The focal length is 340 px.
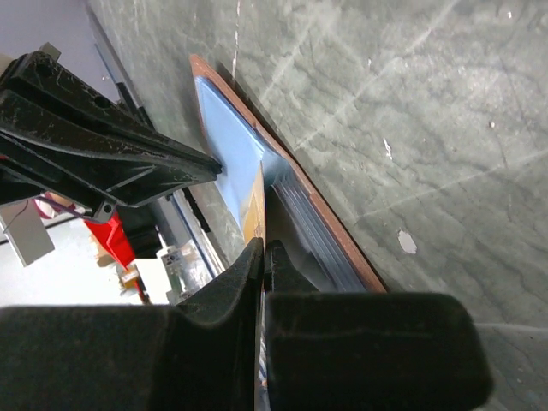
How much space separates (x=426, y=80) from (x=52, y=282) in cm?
332.5

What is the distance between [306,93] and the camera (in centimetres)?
12.3

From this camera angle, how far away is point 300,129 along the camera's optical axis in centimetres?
13.4

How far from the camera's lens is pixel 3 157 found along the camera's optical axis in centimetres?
19.4

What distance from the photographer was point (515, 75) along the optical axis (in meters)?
0.06

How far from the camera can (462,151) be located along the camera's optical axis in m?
0.08

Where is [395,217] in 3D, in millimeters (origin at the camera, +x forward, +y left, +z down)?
(106, -36, 4)

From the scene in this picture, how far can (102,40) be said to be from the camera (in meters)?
0.56

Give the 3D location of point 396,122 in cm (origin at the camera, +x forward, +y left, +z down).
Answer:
(9.2, -3.2, -2.2)

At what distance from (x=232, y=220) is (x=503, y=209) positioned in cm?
21.2

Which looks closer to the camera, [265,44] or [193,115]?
[265,44]

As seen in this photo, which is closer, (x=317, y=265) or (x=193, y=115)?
(x=317, y=265)

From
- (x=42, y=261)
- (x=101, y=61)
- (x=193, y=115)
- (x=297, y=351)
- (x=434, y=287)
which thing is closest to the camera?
(x=297, y=351)

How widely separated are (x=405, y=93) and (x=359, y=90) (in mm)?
17

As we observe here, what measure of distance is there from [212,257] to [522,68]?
0.36m

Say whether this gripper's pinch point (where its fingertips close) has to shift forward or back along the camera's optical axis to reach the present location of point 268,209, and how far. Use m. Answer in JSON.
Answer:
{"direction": "forward", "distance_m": 0.022}

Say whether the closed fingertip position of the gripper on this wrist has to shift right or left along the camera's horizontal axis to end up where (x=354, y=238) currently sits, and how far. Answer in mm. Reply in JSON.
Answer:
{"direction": "right", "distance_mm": 32}

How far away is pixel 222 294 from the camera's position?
0.278 feet

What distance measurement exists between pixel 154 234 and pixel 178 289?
229 mm

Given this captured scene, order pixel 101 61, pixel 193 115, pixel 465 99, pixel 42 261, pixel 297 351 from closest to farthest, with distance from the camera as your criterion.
pixel 297 351, pixel 465 99, pixel 193 115, pixel 101 61, pixel 42 261

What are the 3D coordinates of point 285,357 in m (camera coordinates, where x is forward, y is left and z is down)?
(0.030, 0.000, 0.014)

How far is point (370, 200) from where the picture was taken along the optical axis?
114 millimetres

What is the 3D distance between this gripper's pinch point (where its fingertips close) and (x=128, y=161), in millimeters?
122

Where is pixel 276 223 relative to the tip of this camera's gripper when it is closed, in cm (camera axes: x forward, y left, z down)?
(1.8, -0.1, -0.7)

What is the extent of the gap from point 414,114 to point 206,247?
345 millimetres

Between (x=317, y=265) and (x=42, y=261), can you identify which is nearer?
(x=317, y=265)

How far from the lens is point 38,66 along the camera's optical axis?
187mm
